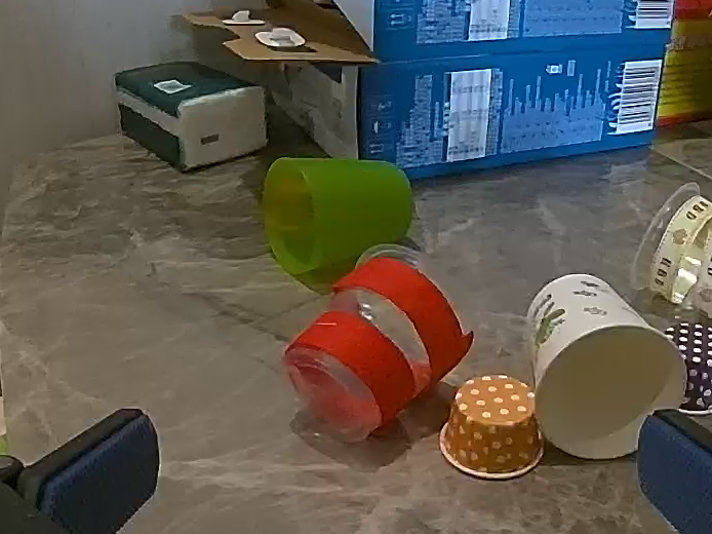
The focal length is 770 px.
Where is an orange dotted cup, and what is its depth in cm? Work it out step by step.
Location: (495, 425)
Endpoints: (476, 377), (499, 480)
Apparent size = √((499 - 476)² + (480 - 377)²) = 106 px
Physical size ≈ 4.9 cm
Depth = focal length · physical size / apparent size = 770 · 4.9 / 106 = 35.6 cm
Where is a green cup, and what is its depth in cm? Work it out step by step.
Location: (338, 218)
Endpoints: (264, 225), (411, 225)
Apparent size = 411 - 264 = 147 px
Physical size ≈ 9.9 cm
Depth = focal length · physical size / apparent size = 770 · 9.9 / 147 = 51.9 cm
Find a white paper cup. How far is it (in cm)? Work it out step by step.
Location: (597, 377)
Endpoints: (540, 423), (638, 315)
Apparent size = √((638 - 540)² + (423 - 315)²) = 146 px
Physical size ≈ 6.6 cm
Depth = focal length · physical size / apparent size = 770 · 6.6 / 146 = 34.8 cm
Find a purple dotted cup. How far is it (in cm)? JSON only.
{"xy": [702, 364], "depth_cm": 36.6}
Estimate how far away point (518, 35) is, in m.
0.609
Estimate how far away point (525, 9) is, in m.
0.601
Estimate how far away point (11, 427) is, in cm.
35.4
